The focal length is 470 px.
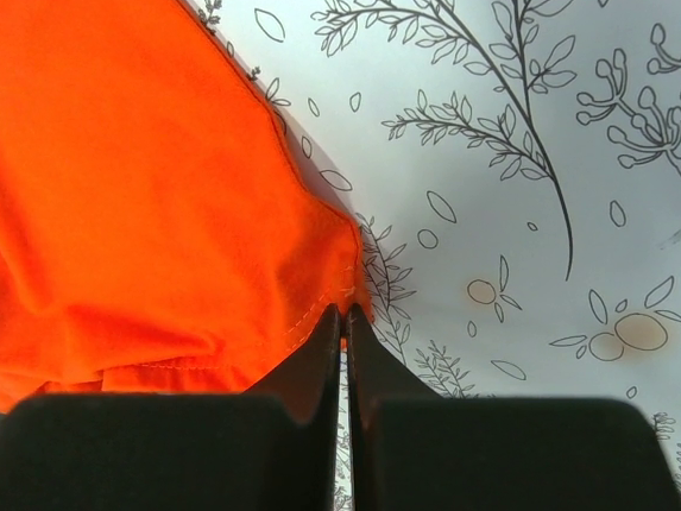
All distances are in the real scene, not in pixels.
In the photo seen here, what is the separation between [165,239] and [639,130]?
0.147m

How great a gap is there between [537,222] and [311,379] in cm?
7.2

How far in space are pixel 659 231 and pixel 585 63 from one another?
0.043 metres

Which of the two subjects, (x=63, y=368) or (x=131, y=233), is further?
(x=63, y=368)

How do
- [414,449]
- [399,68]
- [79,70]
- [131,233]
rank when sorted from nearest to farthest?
[414,449] < [399,68] < [79,70] < [131,233]

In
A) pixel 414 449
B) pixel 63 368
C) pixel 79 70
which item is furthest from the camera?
pixel 63 368

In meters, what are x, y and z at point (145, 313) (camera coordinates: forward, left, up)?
(0.192, 0.080, -0.024)

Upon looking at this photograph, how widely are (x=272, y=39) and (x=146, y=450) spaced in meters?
0.117

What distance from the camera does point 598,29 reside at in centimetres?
9.4

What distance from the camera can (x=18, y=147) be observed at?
178 mm

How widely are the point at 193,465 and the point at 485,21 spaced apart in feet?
0.347

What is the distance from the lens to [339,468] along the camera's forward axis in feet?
0.252

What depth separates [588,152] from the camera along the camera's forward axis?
0.106 m

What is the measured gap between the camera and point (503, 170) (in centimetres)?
11.7

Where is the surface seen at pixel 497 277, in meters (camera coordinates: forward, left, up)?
(0.132, -0.045, -0.006)

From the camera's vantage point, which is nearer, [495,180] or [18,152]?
[495,180]

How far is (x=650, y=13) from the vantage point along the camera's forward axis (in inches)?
3.54

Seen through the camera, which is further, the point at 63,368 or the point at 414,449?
the point at 63,368

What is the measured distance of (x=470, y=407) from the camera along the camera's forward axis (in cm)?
3.4

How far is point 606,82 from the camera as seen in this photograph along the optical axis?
9.8 cm

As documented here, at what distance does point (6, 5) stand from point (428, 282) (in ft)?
0.517

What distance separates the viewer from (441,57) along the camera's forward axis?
4.32 inches

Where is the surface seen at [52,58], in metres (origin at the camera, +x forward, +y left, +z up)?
(0.150, 0.093, 0.064)
